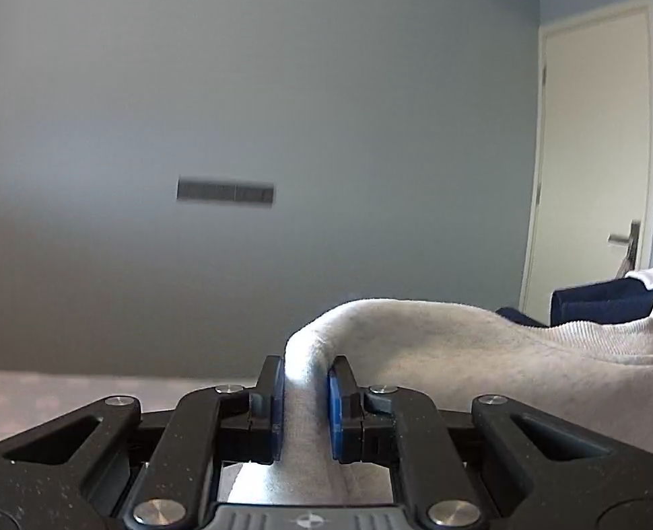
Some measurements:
whats closer to the camera the surface at x=183, y=130 or the surface at x=17, y=500
Tell me briefly.
The surface at x=17, y=500 sits closer.
What's the range from the camera to the surface at x=294, y=164? Tell me briefly.
Depth: 7.1 feet.
How far does the surface at x=310, y=41 lie from the point of view of this shot? Tell me briefly.
About 6.9 feet.
How far is the surface at x=543, y=207 from where the picture was taken? Tell me briefly.
8.2 feet.
whats closer to the camera the surface at x=462, y=53 or the surface at x=304, y=380
Tell me briefly.
The surface at x=304, y=380 is closer.
